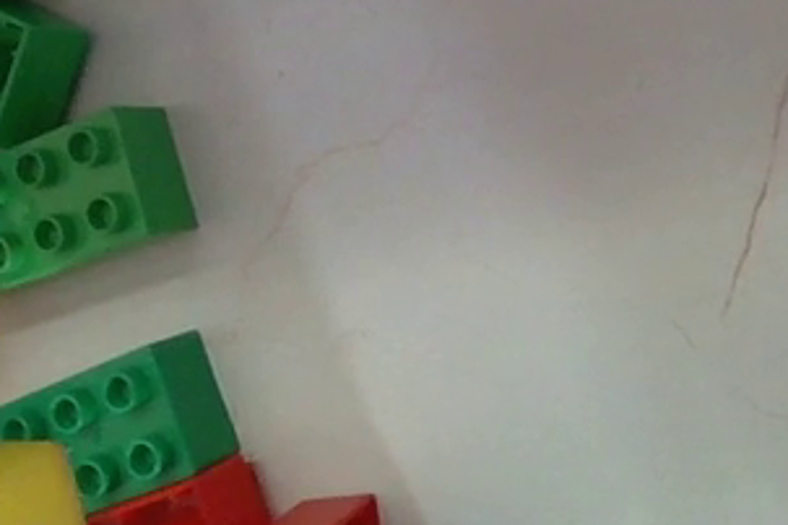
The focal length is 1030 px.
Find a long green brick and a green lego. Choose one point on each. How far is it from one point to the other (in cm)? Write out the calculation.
Long green brick: at (68, 198), depth ~ 23.8 cm
Green lego: at (139, 424), depth ~ 23.1 cm
Difference in the image plane ~ 5.4 cm
Depth difference = 23.8 - 23.1 = 0.7 cm
Total distance = sqrt(difference in the image plane**2 + depth difference**2) = sqrt(5.4**2 + 0.7**2) = 5.4 cm
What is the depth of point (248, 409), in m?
0.246
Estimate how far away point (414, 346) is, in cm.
23.3
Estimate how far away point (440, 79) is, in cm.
23.1
